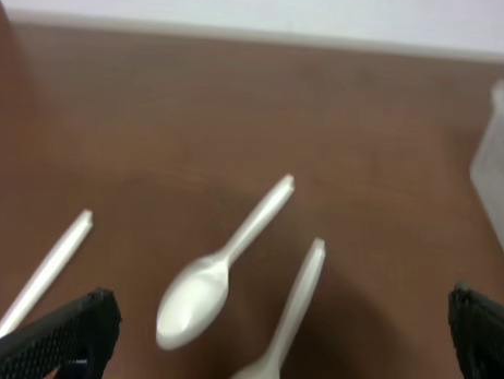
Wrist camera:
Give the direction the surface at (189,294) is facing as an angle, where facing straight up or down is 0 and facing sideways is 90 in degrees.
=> 5 deg
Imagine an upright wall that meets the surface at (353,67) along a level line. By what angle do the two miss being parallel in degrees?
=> 90 deg
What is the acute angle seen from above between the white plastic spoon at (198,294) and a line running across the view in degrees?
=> 63 deg
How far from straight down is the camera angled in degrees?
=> 45 deg
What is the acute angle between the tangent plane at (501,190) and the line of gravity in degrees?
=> 8 deg
